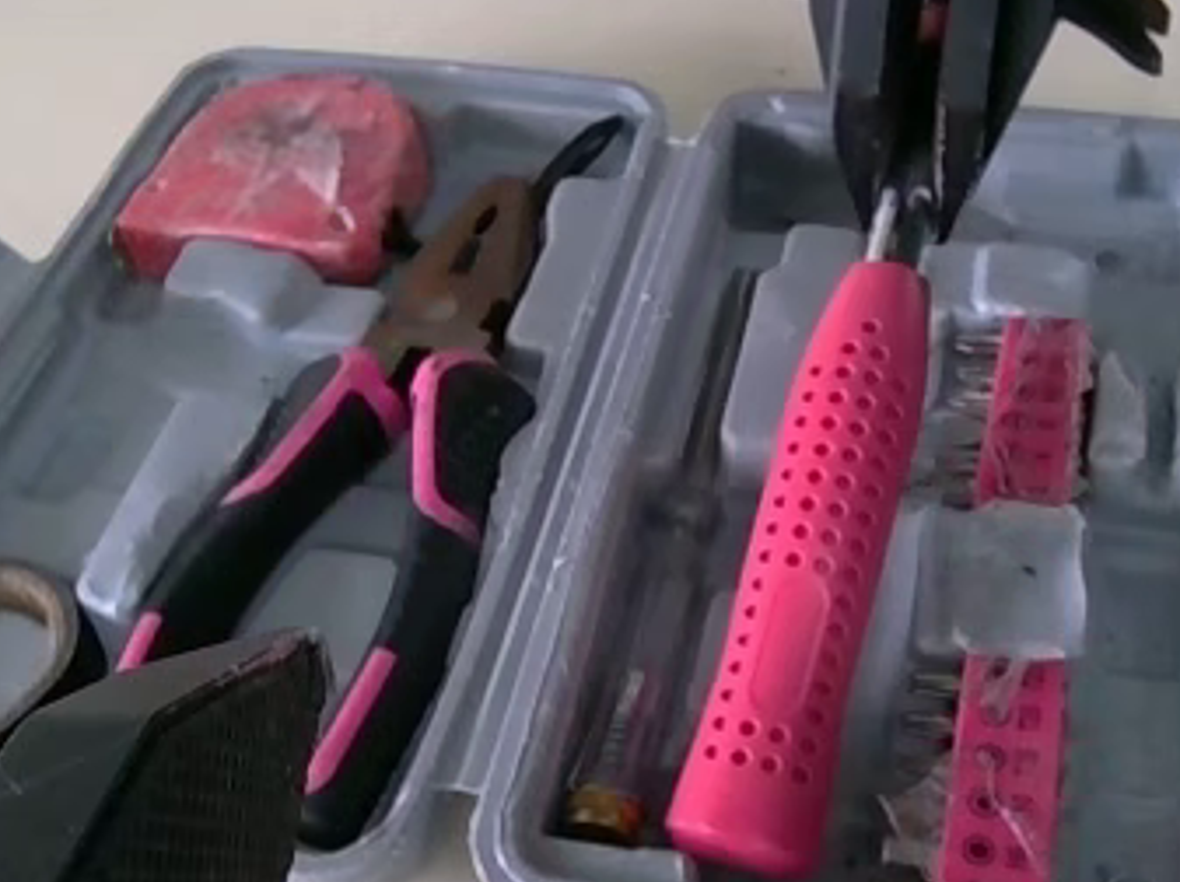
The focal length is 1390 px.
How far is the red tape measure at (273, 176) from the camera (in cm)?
30.2
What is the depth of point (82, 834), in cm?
6.6
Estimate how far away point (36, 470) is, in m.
0.274
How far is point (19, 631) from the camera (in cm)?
24.8
